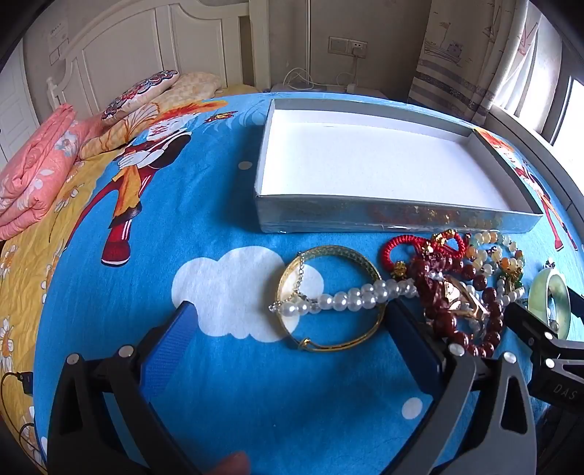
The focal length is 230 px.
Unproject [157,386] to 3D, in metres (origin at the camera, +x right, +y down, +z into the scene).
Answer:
(-0.051, 0.055, 0.061)

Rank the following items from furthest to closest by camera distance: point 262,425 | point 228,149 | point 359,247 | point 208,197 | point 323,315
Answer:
point 228,149
point 208,197
point 359,247
point 323,315
point 262,425

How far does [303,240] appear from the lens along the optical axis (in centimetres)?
14.1

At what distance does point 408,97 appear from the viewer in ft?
2.213

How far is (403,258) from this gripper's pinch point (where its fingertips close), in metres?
0.075

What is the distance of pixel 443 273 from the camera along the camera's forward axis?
118mm

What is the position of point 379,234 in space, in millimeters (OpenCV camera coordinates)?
(59, -4, 142)

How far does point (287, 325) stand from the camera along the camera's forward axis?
0.362 ft

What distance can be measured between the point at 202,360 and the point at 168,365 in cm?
2.6

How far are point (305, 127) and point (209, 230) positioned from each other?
16.1 centimetres

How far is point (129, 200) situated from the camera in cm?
17.2

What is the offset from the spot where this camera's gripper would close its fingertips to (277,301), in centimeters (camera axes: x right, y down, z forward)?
(-0.7, -0.4, -1.7)

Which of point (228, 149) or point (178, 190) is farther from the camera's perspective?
point (228, 149)

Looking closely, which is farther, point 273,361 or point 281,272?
point 281,272

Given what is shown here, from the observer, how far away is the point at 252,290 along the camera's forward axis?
0.122 m

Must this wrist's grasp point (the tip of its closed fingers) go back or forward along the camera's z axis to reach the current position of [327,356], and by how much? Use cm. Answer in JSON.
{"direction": "back", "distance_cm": 3.0}

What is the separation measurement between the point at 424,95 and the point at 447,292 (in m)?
0.858

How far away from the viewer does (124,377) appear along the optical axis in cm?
4.8

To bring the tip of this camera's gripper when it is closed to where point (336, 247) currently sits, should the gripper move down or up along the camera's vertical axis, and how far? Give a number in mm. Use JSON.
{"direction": "up", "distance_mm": 31}

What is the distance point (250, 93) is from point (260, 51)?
8.85 inches

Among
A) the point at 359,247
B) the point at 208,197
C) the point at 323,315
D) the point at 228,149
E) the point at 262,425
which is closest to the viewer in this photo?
the point at 262,425

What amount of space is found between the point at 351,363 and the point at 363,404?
0.076ft

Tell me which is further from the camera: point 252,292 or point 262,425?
point 252,292

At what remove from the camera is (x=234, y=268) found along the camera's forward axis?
13.1 centimetres

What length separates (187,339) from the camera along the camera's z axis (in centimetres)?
9.7

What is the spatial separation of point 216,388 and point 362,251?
0.374 feet

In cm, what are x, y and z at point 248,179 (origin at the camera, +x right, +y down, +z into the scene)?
(-3.5, -5.0, 17.9)
